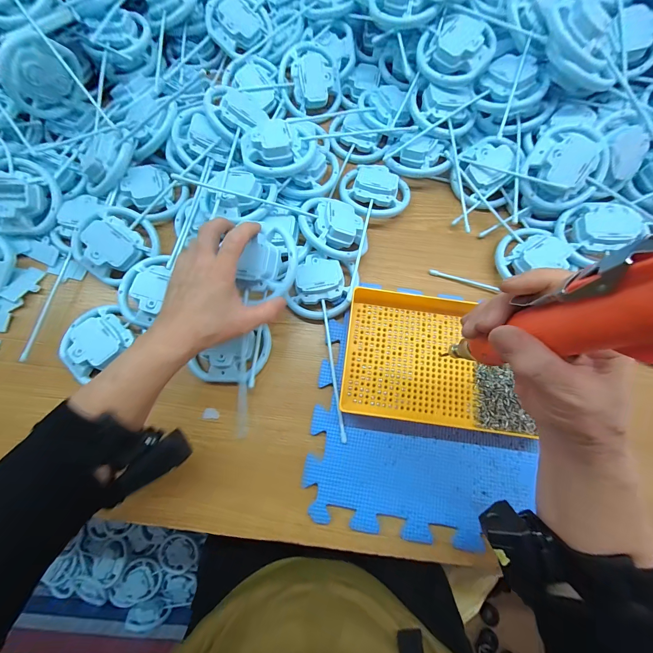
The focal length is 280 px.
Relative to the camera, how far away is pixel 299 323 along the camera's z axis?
37.9 cm

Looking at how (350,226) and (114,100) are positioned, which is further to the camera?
(114,100)

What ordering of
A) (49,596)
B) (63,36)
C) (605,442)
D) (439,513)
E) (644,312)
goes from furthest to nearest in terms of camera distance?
(49,596)
(63,36)
(439,513)
(605,442)
(644,312)

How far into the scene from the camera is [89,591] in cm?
77.0

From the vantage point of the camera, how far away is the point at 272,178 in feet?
1.29

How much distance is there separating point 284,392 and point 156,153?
438 mm

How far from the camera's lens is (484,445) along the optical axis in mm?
331

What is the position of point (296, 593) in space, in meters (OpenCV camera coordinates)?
(-0.033, 0.297, 0.315)

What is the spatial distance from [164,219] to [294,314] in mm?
246

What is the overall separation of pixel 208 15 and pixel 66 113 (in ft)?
0.93

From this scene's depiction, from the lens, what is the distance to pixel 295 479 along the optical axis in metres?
0.32

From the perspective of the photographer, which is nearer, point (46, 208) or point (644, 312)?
point (644, 312)

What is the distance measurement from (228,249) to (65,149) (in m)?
0.41

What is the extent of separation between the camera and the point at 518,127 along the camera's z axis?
1.357 feet

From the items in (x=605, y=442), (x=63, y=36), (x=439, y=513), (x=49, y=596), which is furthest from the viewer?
(x=49, y=596)

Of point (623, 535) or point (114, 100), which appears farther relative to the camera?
point (114, 100)

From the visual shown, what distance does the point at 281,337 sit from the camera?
0.37 meters

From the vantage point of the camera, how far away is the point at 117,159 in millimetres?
397

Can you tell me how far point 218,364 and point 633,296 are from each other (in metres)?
0.34

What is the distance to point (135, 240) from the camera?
0.38 m

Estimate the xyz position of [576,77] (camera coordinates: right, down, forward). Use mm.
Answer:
(328, -326, 371)

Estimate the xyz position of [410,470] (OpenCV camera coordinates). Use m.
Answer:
(0.096, 0.165, 0.323)

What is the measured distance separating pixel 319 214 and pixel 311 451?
29.8 cm
